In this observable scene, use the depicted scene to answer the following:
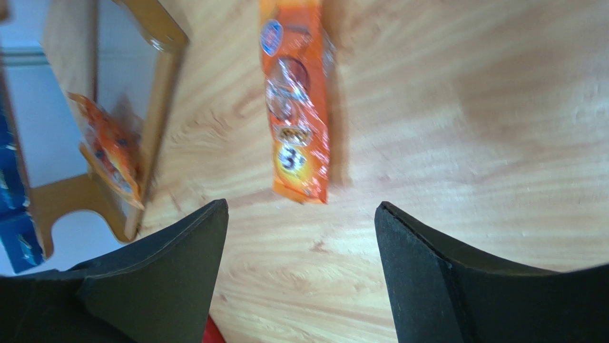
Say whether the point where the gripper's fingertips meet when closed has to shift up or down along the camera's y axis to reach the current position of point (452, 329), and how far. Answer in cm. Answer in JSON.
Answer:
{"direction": "down", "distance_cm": 2.0}

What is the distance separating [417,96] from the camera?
7.92 inches

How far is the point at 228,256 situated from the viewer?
0.436 meters

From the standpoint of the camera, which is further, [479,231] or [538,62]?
[479,231]

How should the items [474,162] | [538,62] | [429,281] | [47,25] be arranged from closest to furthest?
[429,281] → [538,62] → [474,162] → [47,25]

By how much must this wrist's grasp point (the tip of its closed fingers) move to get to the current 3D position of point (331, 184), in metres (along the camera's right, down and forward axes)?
(0.028, -0.005, 0.123)

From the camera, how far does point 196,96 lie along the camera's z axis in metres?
0.361

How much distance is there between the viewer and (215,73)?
12.76 inches

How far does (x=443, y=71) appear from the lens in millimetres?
187

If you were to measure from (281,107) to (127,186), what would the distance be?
36.8cm

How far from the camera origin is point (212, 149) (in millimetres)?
375

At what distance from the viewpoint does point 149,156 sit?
44.8cm

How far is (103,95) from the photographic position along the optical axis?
0.514m

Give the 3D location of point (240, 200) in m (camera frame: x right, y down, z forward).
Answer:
(-0.072, 0.036, 0.370)

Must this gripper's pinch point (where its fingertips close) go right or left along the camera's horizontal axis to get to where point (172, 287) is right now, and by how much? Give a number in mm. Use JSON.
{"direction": "left", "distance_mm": 36}

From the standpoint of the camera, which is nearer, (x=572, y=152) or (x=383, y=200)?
(x=572, y=152)

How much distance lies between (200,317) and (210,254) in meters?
0.023

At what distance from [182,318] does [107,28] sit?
0.470m

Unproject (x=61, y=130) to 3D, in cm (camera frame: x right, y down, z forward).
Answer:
(-55.5, -9.2, 70.5)

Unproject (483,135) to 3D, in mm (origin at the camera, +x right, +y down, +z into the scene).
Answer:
(111, -21, 184)

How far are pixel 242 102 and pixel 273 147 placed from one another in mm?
69

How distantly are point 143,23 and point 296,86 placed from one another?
0.637ft

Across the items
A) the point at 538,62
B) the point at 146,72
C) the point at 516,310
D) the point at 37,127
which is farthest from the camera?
the point at 37,127

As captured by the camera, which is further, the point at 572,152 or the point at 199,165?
the point at 199,165

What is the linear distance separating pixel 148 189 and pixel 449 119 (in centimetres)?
50.9

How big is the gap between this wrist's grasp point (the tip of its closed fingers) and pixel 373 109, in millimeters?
111

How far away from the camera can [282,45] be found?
227 millimetres
